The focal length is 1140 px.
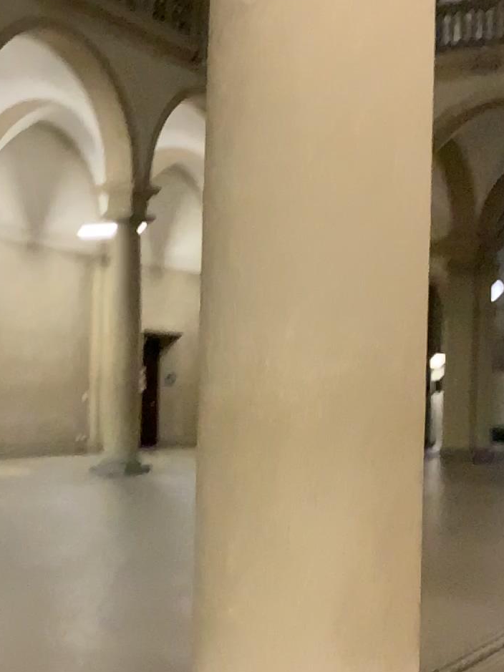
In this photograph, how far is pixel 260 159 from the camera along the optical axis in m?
2.56

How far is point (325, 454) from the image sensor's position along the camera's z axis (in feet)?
8.20

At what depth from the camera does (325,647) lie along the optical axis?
2482 millimetres

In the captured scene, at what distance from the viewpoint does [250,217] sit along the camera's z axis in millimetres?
2563

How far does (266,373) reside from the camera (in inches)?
98.9

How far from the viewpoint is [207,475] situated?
2.59 metres

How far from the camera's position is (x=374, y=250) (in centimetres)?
255

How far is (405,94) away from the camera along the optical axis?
8.52 feet

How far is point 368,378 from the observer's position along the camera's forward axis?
8.33ft
